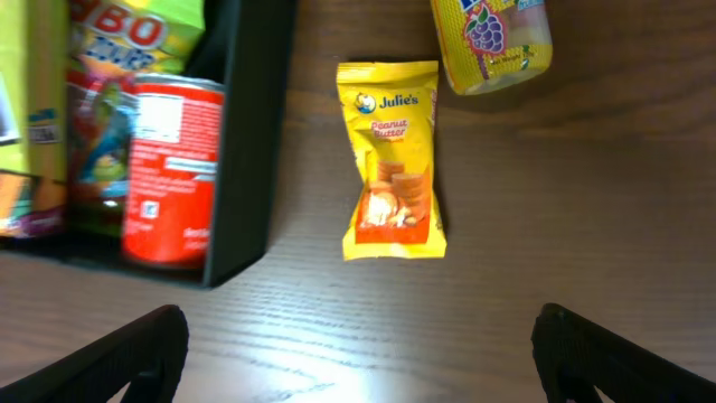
Laterally, the yellow peanut-butter packet at <386, 90> lies away from the gripper tips by 18 mm right.
Using the gripper's own axes, the move from the fingertips to the small red cylindrical can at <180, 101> is 89 mm left, 40 mm up and 116 mm forward.
In this image, the depth of the yellow peanut-butter packet at <386, 90> is roughly 223 mm.
To point right at the yellow peanut-butter packet at <386, 90>, the image-frame shift for the gripper is up.
